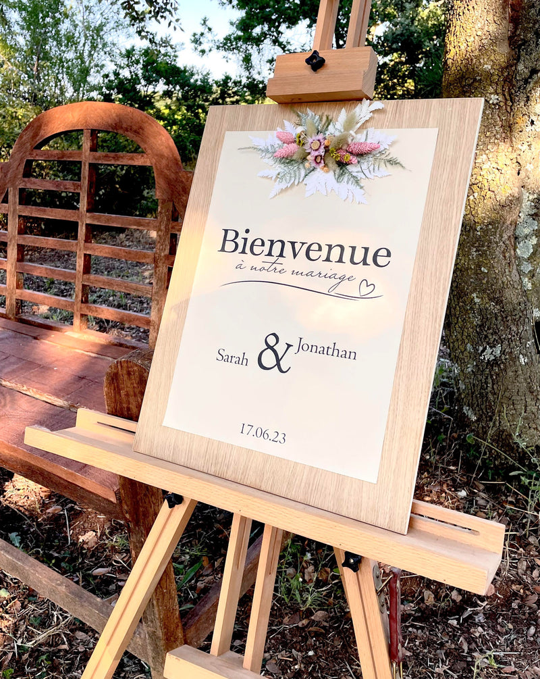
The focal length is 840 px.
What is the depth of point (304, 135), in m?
1.26
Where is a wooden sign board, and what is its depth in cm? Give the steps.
Pixel: (313, 303)
Opposite edges: (262, 490), (364, 103)
Size in pixels = √((364 - 262)² + (490 - 103)²) = 400 px
Real size ≈ 57.4 cm
Distance from the camera = focal length · real size / size in pixels = 840 · 57.4 / 400 = 120.5 cm
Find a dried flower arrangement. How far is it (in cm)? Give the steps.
Pixel: (327, 153)
Opposite edges: (249, 147), (387, 148)
Size in pixels = √((387 - 249)² + (148 - 147)²) = 138 px
Real size ≈ 20.4 cm
Distance from the camera = focal length · real size / size in pixels = 840 · 20.4 / 138 = 124.2 cm
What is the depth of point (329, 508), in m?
1.15
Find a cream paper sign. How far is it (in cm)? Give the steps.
Pixel: (299, 311)
Opposite edges: (261, 449), (386, 132)
Size in pixels = √((386 - 261)² + (449 - 132)²) = 341 px
Real size ≈ 49.2 cm
Distance from the camera = focal length · real size / size in pixels = 840 · 49.2 / 341 = 121.2 cm
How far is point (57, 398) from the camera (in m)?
1.85
